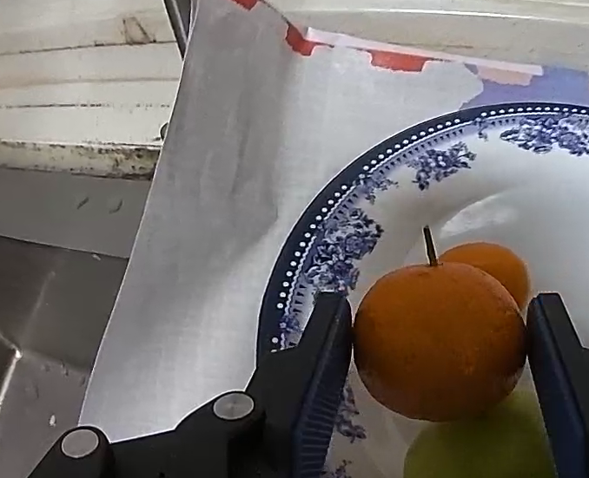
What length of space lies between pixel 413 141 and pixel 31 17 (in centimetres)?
26.5

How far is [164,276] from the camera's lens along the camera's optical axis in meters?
0.180

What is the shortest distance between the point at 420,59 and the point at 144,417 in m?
0.193

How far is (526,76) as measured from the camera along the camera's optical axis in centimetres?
22.6

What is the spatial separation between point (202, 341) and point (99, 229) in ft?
0.354

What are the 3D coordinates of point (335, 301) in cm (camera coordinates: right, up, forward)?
(0.9, -1.4, 11.8)

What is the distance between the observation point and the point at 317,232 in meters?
0.199

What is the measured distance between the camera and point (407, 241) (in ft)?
0.649

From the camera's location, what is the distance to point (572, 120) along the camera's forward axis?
0.693ft

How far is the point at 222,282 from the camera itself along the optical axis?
196 millimetres

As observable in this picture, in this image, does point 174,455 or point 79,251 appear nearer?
point 174,455

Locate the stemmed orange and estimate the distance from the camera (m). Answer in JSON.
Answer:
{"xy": [438, 340], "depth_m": 0.103}

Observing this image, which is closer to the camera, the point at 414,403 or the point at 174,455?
the point at 174,455

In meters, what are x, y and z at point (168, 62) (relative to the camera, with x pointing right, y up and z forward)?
(-0.076, 0.097, 0.291)

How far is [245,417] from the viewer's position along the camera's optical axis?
0.083 m

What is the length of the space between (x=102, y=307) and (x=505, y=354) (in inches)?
7.55

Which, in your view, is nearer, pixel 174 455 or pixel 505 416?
pixel 174 455

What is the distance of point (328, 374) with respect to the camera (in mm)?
99
